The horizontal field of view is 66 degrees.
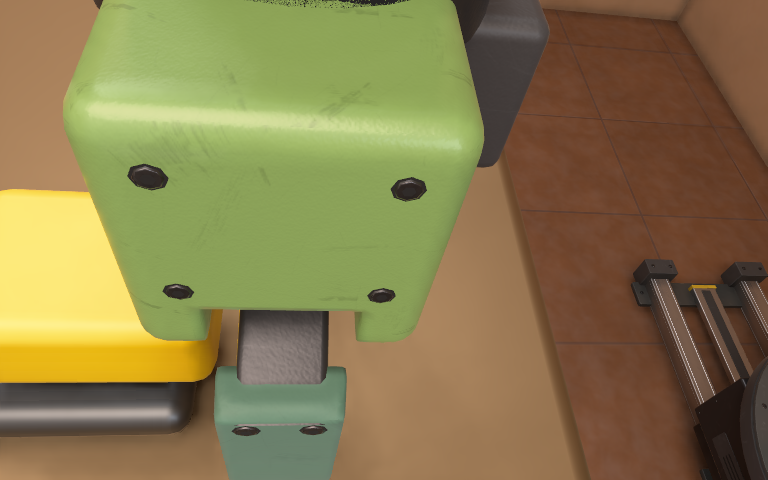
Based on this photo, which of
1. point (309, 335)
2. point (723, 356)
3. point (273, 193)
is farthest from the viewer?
point (723, 356)

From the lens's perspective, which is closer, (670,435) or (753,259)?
(670,435)

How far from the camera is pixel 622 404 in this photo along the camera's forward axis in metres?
1.164

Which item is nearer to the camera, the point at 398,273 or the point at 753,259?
the point at 398,273

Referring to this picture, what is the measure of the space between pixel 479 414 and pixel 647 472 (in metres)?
1.021

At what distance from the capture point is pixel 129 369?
192 mm

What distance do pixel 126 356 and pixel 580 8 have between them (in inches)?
85.68

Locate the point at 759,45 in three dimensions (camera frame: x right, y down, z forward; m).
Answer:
(1.101, -0.570, 1.719)

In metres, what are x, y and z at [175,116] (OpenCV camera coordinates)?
(-0.022, -0.013, 0.062)

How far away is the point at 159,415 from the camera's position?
0.209 m

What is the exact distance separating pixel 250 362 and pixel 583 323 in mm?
1257

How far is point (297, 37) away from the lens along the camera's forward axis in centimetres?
7.1

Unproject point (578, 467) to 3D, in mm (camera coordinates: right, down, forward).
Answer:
(78, 92, 237)

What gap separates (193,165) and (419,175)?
0.026 m

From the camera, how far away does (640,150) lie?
1643 millimetres

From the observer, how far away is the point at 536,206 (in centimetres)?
145.8

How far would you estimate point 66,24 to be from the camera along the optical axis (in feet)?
1.171

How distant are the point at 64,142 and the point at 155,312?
0.834 feet

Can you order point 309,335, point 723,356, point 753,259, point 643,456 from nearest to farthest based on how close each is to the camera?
1. point 309,335
2. point 643,456
3. point 723,356
4. point 753,259

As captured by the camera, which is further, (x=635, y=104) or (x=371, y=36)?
(x=635, y=104)

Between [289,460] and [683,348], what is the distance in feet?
4.202

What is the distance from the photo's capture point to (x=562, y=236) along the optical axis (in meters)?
1.410

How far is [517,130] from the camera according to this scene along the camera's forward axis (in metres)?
1.622
